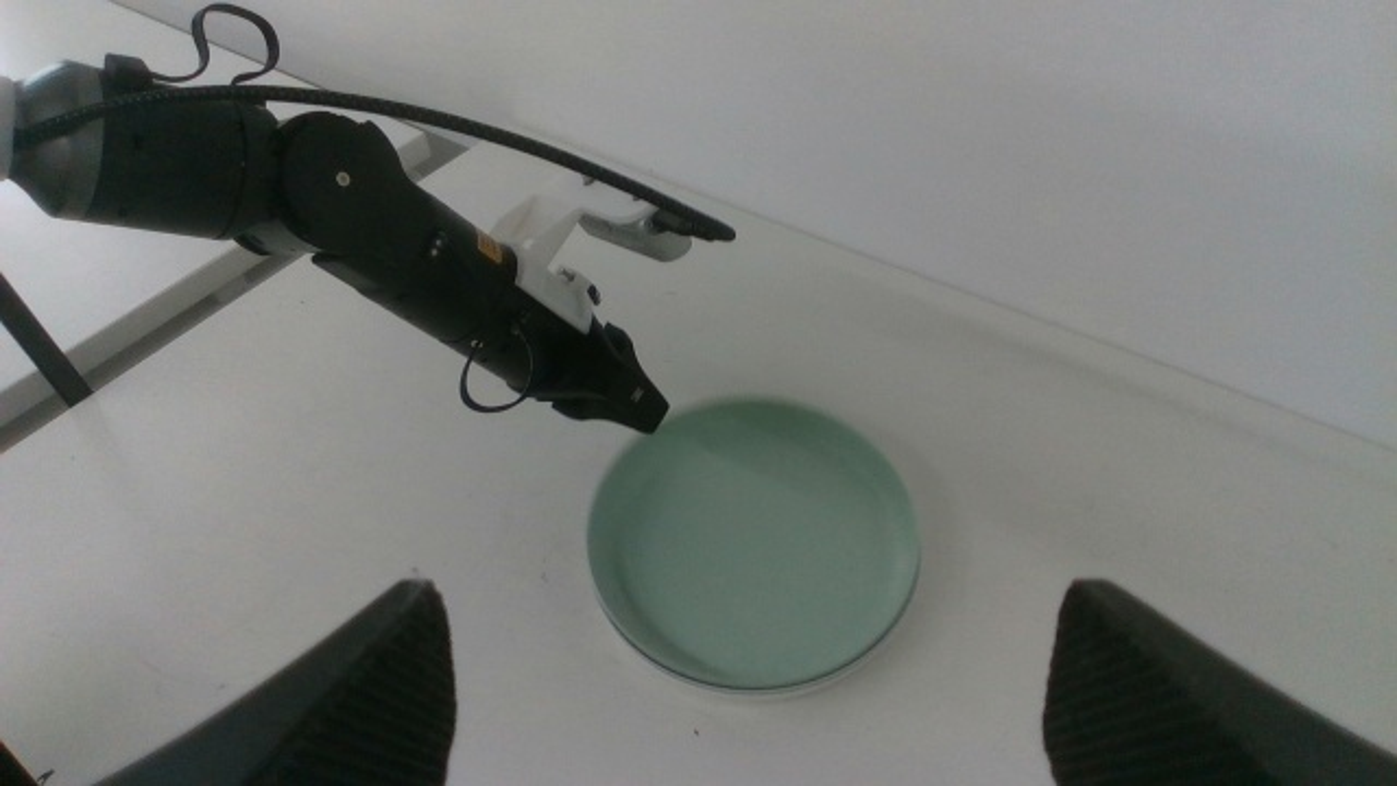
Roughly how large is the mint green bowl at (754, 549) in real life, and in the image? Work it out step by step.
Physical size ≈ 18.5 cm
Edges: (599, 589), (908, 505)
Apparent size = √((908 - 599)² + (589 - 505)²) = 320 px
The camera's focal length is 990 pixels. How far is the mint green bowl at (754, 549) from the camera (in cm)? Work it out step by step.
Distance from the camera = focal length · physical size / apparent size = 990 · 18.5 / 320 = 57.2 cm
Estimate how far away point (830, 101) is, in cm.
69.9
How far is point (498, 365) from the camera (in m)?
0.49
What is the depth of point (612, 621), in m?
0.53
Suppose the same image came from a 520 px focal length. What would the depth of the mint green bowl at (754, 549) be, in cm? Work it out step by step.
Distance from the camera = focal length · physical size / apparent size = 520 · 18.5 / 320 = 30.1 cm
